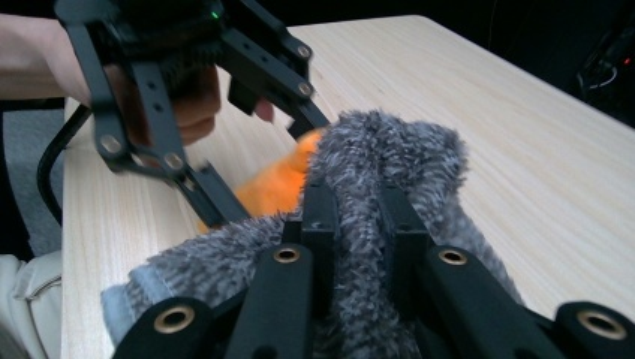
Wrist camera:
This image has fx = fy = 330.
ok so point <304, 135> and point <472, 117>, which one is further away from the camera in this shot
point <472, 117>
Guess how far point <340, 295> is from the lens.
7.7 centimeters
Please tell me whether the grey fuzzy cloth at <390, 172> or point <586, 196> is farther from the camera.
point <586, 196>
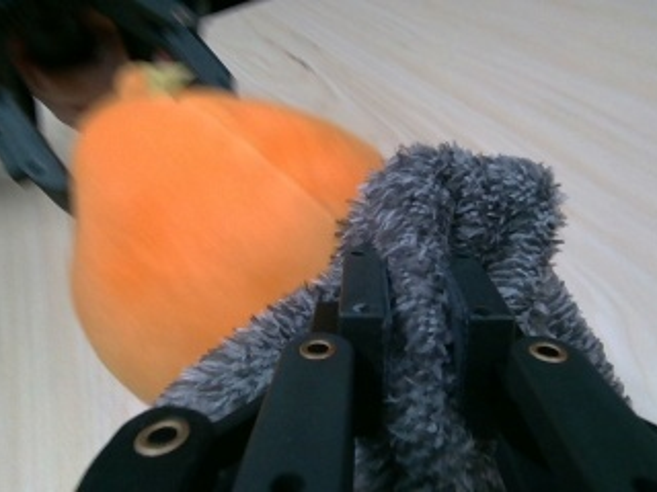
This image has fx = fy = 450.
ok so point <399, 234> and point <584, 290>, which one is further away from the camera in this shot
point <584, 290>
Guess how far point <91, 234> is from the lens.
12.6 centimeters
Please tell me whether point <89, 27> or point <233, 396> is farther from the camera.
point <89, 27>
